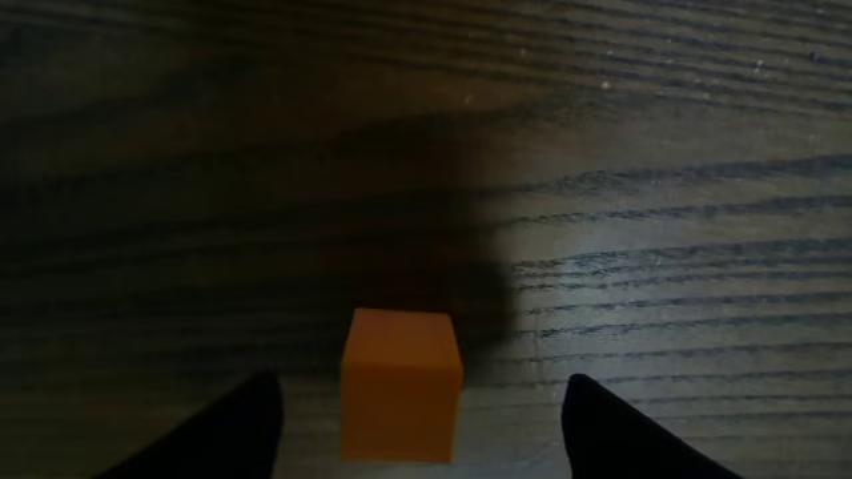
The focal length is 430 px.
(1) How should I move — left/right, up/down — so the gripper aims at the orange cube, in centimeters? No need to be exact. Don't use digits.
Solution: Zero centimetres to the left, then one centimetre up
(2) Give me the depth of the orange cube. I need it in centimeters. No need to be exact. Don't use digits.
Solution: Nine centimetres
